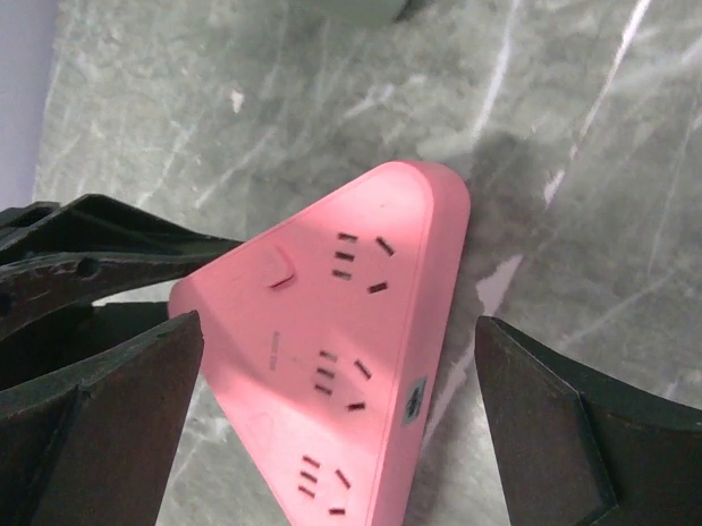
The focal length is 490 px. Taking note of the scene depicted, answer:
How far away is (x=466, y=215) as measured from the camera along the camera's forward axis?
156 mm

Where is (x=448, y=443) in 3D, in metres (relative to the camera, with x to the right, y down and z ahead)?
(0.036, 0.066, 0.180)

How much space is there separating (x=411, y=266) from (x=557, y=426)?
0.07 meters

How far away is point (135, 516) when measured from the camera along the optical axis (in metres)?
0.11

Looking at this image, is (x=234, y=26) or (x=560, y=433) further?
(x=234, y=26)

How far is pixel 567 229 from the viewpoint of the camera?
0.494 feet

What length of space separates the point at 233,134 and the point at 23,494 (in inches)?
8.89

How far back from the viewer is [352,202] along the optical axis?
155 mm

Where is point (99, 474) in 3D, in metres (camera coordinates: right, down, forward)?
(-0.047, 0.039, 0.092)

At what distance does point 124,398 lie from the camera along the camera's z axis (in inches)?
4.01

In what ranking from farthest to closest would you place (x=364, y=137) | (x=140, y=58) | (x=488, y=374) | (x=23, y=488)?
(x=140, y=58), (x=364, y=137), (x=488, y=374), (x=23, y=488)

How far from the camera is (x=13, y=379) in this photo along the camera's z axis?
0.592 feet

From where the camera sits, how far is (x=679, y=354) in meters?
0.13

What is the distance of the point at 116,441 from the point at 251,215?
0.567 ft

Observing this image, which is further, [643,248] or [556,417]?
[643,248]

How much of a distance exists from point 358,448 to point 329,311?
4.6cm

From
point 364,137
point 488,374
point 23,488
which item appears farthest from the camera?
point 364,137

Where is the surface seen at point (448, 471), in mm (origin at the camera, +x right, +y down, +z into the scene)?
(36, 77, 180)

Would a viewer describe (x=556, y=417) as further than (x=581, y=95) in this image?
No

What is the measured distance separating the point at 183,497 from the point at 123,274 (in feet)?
0.62

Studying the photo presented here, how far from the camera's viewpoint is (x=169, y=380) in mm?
126

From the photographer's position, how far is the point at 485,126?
0.553 feet

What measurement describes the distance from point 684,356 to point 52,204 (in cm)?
24.3
